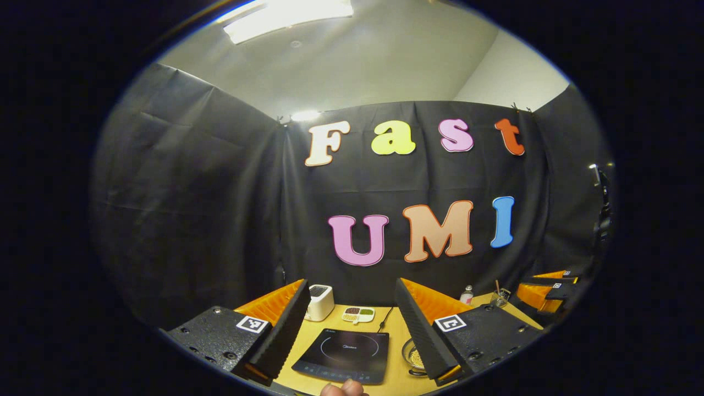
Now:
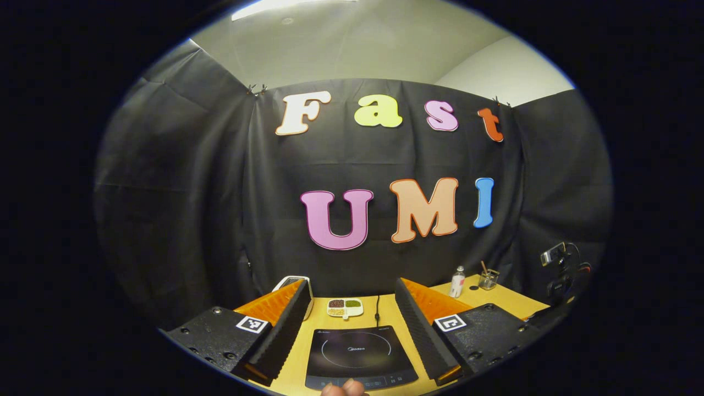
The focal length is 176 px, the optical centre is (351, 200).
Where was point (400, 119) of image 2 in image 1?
[413, 144]
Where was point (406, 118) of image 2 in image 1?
[419, 143]
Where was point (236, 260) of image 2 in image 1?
[273, 270]
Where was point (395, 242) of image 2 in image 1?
[408, 262]
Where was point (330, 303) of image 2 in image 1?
[347, 310]
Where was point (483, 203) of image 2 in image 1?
[502, 223]
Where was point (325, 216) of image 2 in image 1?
[348, 237]
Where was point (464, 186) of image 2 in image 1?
[480, 207]
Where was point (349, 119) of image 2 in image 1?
[367, 149]
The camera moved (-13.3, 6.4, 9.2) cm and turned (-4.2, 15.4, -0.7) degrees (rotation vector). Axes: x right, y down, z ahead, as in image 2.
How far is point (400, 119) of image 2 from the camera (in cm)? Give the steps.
Match in image 1: (413, 144)
Lens distortion: too large to triangulate
Depth by eye ≈ 71.8 cm
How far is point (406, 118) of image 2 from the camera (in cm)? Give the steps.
Match in image 1: (419, 143)
Lens distortion: too large to triangulate
Depth by eye ≈ 72.0 cm
